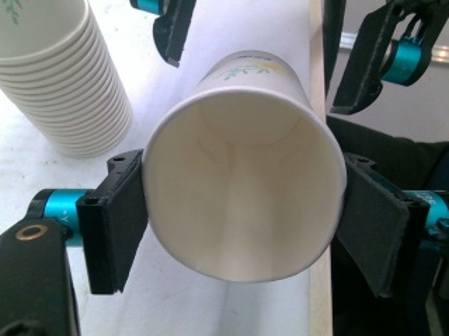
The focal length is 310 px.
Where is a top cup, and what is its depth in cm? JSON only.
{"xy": [6, 28], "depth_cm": 14.4}
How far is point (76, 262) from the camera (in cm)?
20.7
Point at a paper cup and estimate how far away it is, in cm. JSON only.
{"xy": [244, 177], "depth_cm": 14.2}
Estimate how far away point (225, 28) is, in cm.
30.7
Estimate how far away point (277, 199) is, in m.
0.123
